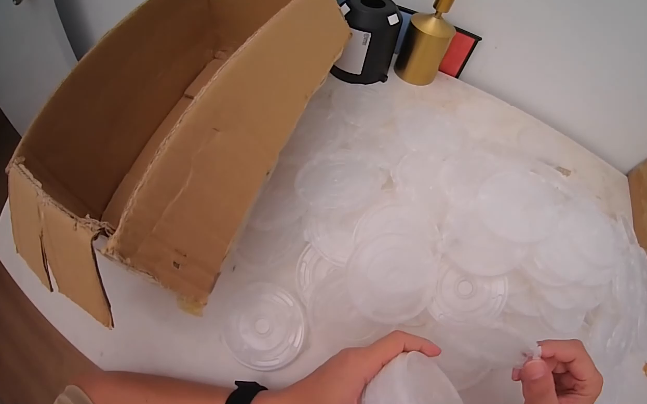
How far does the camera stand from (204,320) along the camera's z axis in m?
0.29

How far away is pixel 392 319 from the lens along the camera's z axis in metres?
0.28

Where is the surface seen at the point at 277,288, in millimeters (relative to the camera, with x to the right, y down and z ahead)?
(-49, 85, 312)

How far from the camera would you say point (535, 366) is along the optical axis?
168mm

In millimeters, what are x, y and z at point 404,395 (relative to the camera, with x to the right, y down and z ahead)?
(49, 130, 183)

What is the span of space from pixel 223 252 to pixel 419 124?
0.952ft

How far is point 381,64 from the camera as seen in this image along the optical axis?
0.44m

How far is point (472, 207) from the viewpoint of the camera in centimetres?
29.6

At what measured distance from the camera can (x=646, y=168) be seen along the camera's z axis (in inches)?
14.56

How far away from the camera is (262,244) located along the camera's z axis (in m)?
0.32

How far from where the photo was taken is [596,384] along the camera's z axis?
5.84 inches

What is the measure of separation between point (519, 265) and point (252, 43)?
308 millimetres

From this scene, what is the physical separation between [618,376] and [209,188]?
21.31 inches

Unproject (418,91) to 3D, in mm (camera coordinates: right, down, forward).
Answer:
(138, -175, 461)

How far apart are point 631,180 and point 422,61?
0.48 metres

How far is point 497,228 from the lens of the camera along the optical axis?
0.900ft

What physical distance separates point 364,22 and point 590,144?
46.8cm

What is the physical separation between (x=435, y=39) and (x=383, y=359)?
1.351 ft
